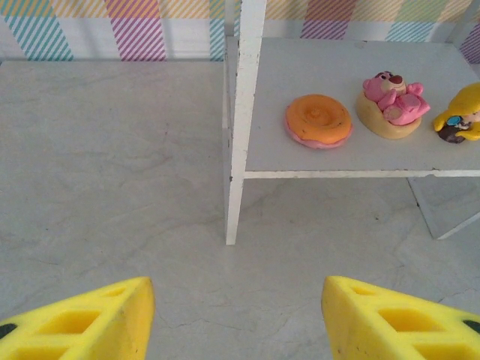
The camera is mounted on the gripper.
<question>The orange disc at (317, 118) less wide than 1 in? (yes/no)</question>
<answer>no</answer>
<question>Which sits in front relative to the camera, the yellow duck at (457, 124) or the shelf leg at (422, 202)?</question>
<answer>yellow duck</answer>
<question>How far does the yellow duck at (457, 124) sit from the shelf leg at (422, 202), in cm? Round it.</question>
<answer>20</answer>
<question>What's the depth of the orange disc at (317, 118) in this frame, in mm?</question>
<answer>261</answer>
